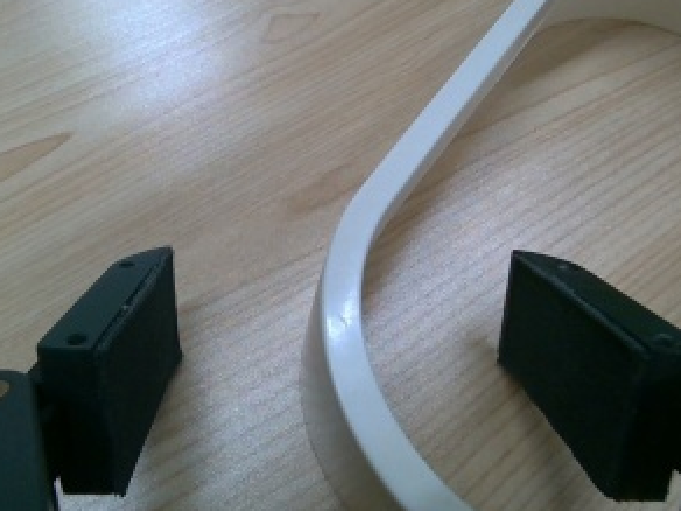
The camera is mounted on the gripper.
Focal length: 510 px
Q: I want to know how far the surface at (166,290) is from the white handle at (350,313).
A: 3.2 centimetres.
Q: Can you tell if the surface at (283,178) is more than 20 centimetres away from the camera?
A: No.
Q: I'd like to know the distance between the surface at (390,136) and the surface at (320,192).
A: 2.7 centimetres.
Q: Which sits closer to the camera, the surface at (390,136) or the surface at (166,290), in this frame?
A: The surface at (166,290).
Q: What depth does the camera see the surface at (320,192) at?
A: 12.6 centimetres.
